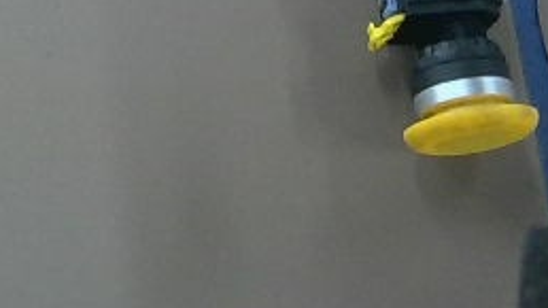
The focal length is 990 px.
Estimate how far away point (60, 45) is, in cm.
31.9
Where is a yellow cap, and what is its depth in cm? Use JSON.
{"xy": [483, 122], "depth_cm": 28.5}
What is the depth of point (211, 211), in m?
0.30
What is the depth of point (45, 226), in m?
0.30
